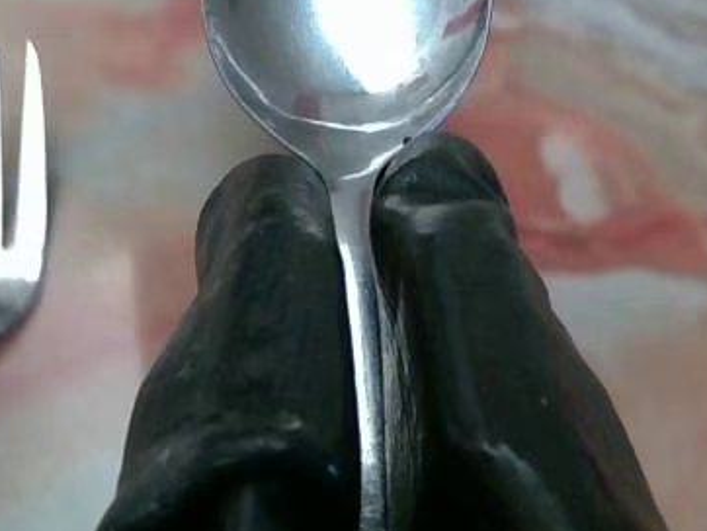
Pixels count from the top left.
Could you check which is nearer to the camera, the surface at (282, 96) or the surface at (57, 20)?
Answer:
the surface at (282, 96)
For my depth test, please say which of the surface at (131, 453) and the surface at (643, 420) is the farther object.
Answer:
the surface at (643, 420)
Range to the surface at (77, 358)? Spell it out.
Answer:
twelve centimetres
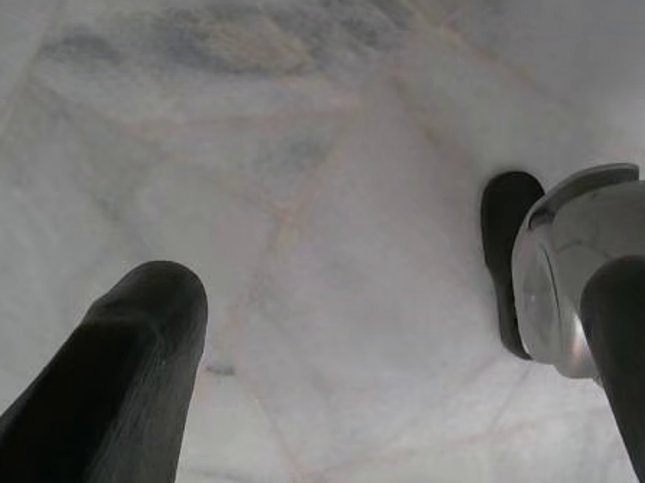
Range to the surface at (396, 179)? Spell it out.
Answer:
fifty-nine centimetres
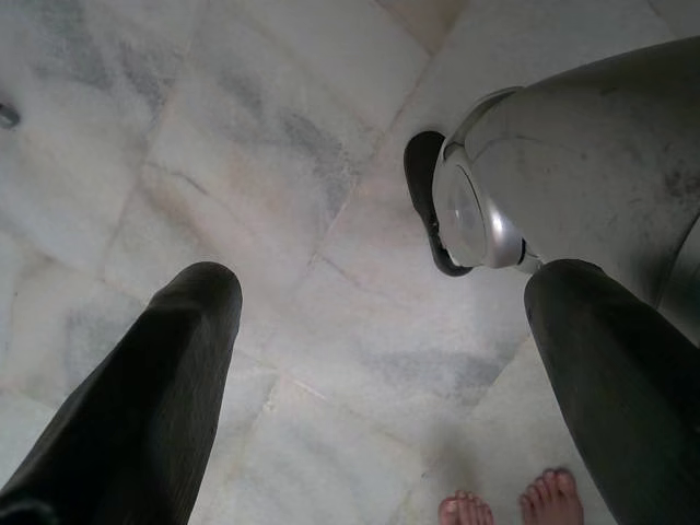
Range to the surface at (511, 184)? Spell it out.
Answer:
eighteen centimetres
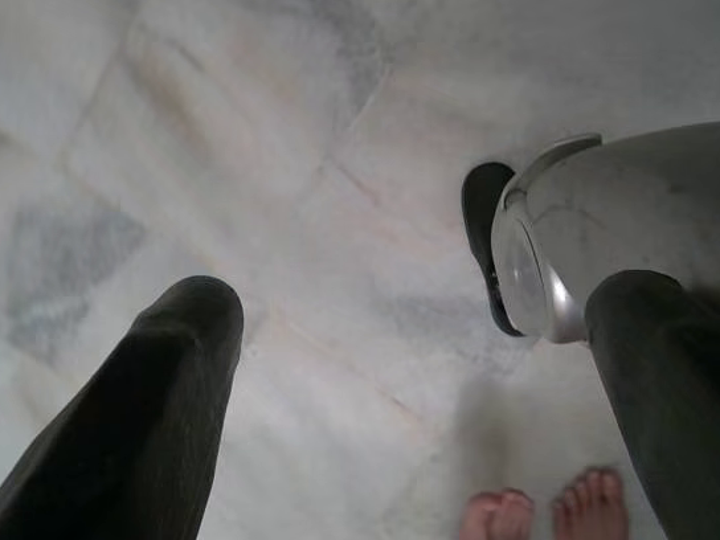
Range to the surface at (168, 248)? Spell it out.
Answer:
sixty-five centimetres
